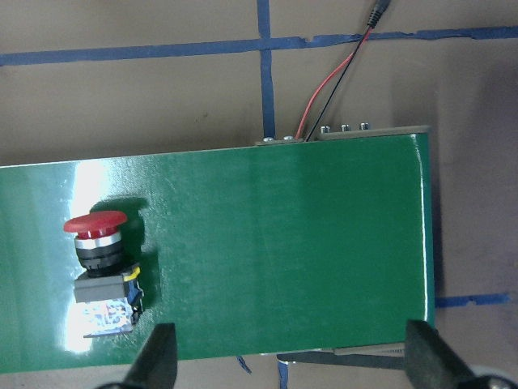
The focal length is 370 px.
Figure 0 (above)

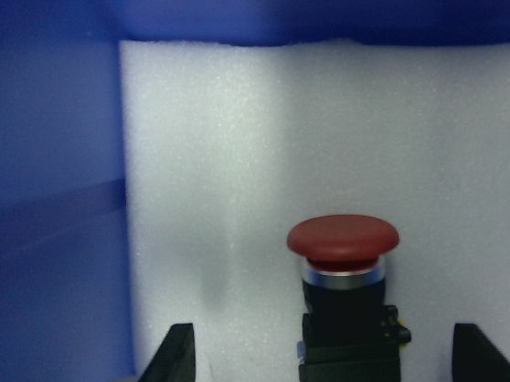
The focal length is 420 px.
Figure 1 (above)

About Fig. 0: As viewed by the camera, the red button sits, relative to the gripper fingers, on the left.
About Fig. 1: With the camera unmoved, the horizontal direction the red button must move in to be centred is left.
